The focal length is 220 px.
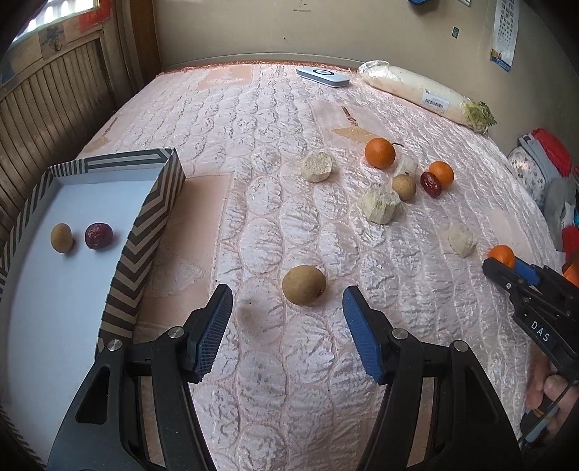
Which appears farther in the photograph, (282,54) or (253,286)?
(282,54)

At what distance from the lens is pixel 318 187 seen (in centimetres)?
19.1

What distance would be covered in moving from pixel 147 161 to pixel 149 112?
0.20m

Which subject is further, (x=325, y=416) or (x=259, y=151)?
(x=259, y=151)

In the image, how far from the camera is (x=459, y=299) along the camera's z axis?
13.8cm

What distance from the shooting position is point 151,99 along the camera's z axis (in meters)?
0.31

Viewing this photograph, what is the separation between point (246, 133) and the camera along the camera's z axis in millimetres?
233

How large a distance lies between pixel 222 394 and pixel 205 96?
0.39 meters

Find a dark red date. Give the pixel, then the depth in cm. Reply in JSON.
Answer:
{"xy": [98, 236], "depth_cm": 13.2}

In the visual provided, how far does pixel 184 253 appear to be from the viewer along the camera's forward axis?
5.82 inches

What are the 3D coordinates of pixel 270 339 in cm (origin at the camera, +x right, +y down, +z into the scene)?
(-1.0, 6.0, 12.1)

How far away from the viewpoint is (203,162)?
0.20 meters

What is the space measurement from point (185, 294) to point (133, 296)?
0.119ft

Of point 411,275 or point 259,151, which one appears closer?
point 411,275

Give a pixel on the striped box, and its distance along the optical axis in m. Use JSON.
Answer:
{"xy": [152, 203], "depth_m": 0.133}

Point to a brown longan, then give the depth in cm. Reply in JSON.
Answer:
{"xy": [304, 285], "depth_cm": 12.1}

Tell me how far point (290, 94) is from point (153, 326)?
345 mm

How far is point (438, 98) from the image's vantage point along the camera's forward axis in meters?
0.30

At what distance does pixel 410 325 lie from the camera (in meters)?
0.13

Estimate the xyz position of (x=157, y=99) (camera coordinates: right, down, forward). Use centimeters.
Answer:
(-23.8, -25.4, 30.4)
